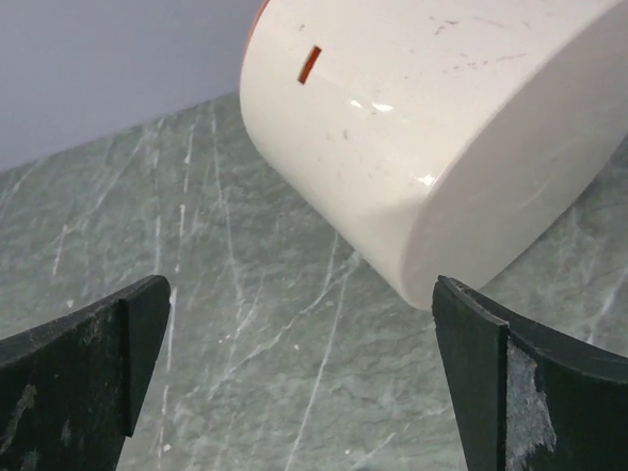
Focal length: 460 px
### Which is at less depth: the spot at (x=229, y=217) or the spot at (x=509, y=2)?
The spot at (x=509, y=2).

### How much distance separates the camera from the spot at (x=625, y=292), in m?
About 0.367 m.

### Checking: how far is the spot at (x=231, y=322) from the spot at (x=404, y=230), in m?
About 0.328 m.

